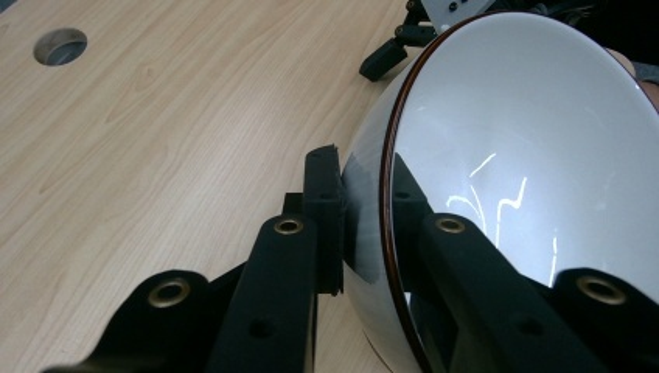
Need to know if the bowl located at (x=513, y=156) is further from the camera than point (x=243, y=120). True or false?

false

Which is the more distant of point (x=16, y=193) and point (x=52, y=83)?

point (x=52, y=83)

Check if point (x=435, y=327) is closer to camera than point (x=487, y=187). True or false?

true

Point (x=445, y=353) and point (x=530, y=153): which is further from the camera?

point (x=530, y=153)

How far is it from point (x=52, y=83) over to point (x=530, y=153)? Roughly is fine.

about 39cm

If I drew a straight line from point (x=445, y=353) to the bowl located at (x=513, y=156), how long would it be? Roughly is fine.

about 14cm

